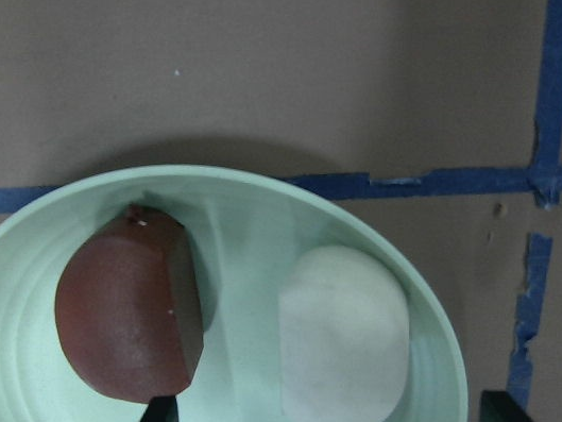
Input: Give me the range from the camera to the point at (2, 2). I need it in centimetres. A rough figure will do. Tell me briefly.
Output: The depth of the point at (2, 2) is 17 cm.
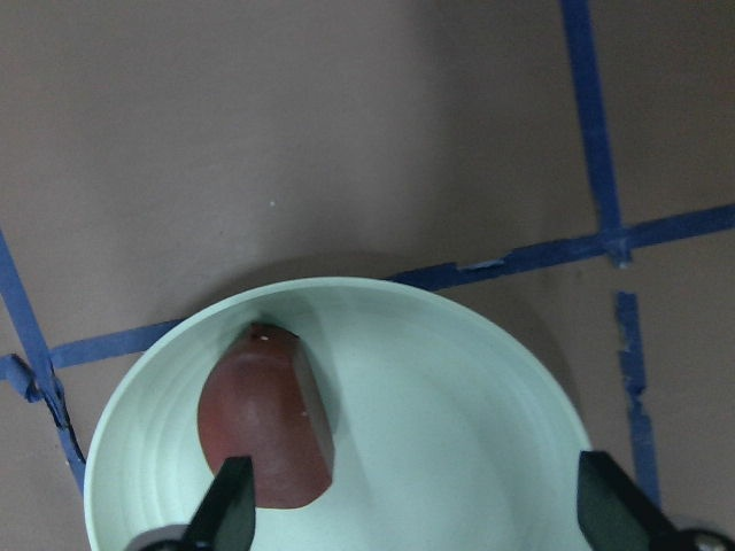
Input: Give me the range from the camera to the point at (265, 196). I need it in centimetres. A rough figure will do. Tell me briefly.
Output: The depth of the point at (265, 196) is 21 cm.
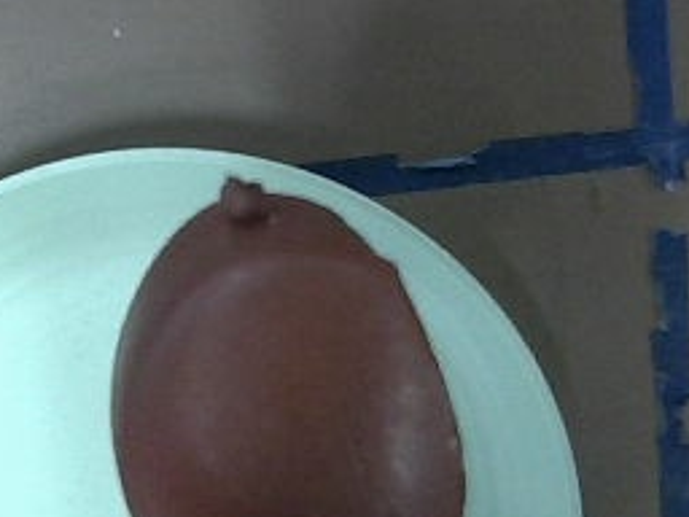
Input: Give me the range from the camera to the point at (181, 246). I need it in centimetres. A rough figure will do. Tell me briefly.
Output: The depth of the point at (181, 246) is 18 cm.
